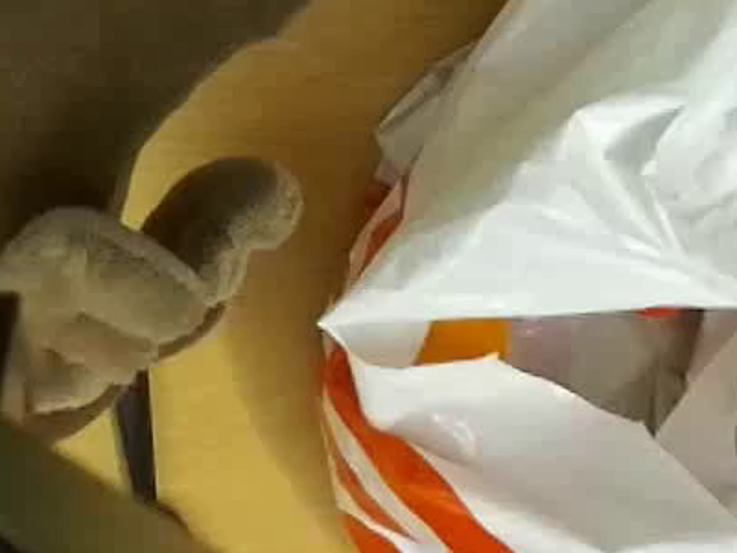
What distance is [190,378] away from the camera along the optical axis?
1.632 feet

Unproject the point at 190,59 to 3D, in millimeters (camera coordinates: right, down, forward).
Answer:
(-34, -42, 259)

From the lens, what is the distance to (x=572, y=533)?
43.0 centimetres

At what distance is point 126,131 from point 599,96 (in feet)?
0.41

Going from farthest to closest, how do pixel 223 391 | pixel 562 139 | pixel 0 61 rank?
pixel 223 391 → pixel 562 139 → pixel 0 61

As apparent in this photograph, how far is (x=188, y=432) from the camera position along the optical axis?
51.2 cm

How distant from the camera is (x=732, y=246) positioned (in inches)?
15.53

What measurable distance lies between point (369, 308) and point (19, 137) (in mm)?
130

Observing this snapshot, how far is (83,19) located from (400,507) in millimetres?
262

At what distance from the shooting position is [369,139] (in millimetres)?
467

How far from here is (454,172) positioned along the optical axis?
0.36 m

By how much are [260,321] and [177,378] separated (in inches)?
1.45

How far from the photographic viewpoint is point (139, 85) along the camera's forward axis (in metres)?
0.26

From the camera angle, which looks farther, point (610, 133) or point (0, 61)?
point (610, 133)

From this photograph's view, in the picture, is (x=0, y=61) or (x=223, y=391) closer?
(x=0, y=61)

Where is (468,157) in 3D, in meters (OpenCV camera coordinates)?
(0.025, -0.032, 0.364)

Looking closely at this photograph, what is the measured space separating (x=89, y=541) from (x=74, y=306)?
14.1 centimetres

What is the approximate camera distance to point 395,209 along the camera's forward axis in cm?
43.5

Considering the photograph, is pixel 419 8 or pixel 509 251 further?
pixel 419 8

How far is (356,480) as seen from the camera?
1.579 ft

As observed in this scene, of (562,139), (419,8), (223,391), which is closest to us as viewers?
(562,139)

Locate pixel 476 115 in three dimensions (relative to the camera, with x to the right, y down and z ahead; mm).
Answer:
(29, -46, 387)

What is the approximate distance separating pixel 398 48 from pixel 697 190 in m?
0.11
